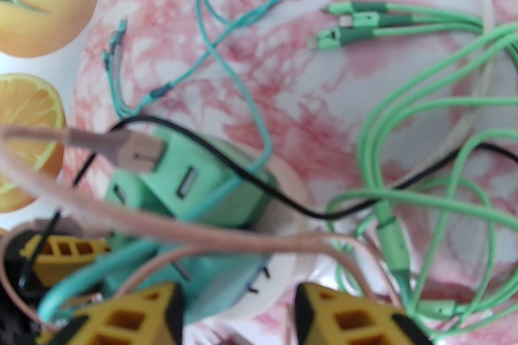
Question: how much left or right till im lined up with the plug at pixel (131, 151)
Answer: Left by 4.0 cm

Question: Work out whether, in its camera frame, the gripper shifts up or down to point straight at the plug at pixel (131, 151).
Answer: Up

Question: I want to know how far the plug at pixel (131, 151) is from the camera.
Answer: 9.6 cm

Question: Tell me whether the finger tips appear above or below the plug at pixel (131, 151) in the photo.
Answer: Below

